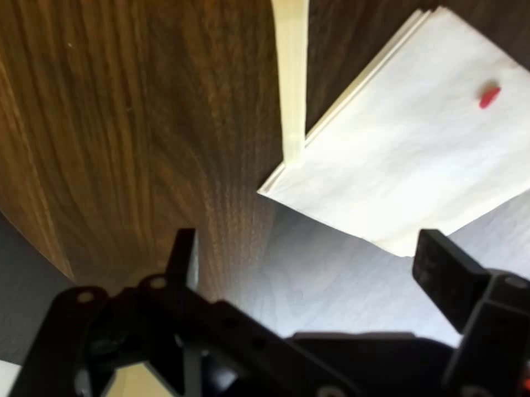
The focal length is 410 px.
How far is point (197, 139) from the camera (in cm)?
20.6
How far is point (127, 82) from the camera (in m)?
0.184
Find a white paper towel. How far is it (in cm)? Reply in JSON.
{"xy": [418, 159], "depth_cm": 20.7}
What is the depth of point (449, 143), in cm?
19.9
